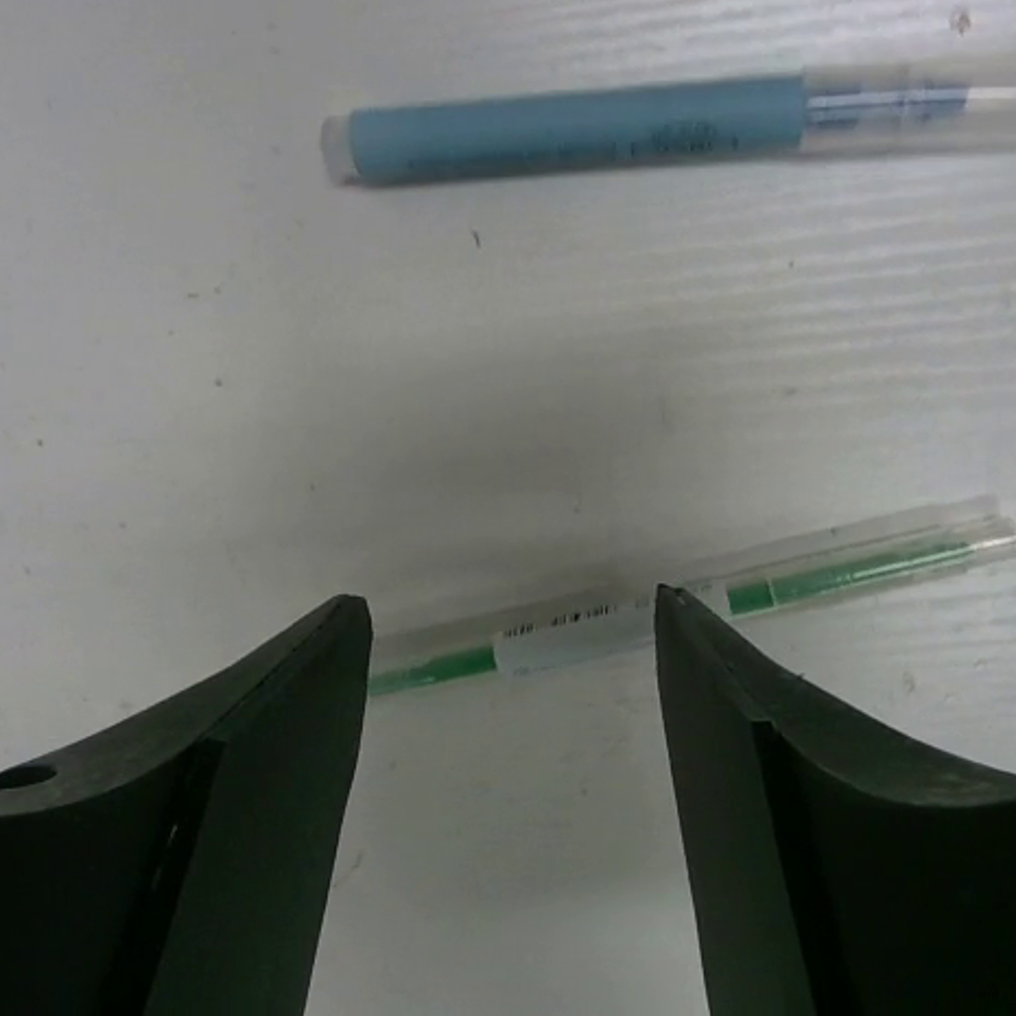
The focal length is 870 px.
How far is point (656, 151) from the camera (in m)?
0.148
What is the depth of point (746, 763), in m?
0.085
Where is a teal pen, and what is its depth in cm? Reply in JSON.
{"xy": [582, 127], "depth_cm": 14.6}
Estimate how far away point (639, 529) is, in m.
0.172
